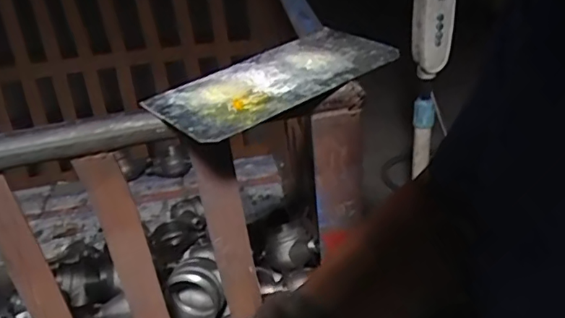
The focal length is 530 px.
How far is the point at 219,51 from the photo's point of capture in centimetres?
141.4

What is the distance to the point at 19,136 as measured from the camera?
0.468 meters

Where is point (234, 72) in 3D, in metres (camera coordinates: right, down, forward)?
(-0.048, -0.086, 0.528)

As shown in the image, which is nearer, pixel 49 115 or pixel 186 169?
pixel 186 169

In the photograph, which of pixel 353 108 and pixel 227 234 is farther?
pixel 227 234

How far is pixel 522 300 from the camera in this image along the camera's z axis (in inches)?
13.67

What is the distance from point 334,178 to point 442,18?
23.60 inches

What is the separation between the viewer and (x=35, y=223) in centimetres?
146.2

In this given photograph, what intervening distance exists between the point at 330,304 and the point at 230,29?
1.243 m

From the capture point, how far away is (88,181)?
1.677 ft

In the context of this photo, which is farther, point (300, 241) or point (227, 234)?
point (300, 241)

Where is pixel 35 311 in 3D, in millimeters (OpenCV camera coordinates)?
(-270, 167, 583)

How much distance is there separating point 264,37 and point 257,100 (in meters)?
1.203

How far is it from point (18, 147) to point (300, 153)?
2.368ft

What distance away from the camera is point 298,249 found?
93.6 cm

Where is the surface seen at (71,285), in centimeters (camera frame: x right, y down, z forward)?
(-41.2, 24.6, 103.9)

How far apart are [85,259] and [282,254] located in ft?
1.442

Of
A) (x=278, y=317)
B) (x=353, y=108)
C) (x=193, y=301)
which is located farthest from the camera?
(x=193, y=301)

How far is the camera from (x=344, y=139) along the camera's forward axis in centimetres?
51.8

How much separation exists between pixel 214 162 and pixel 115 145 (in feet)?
0.307

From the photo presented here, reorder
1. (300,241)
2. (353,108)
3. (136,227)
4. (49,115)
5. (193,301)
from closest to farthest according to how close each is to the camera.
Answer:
(353,108)
(136,227)
(193,301)
(300,241)
(49,115)

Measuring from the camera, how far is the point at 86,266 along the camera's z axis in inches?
42.50

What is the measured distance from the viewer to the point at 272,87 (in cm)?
48.7
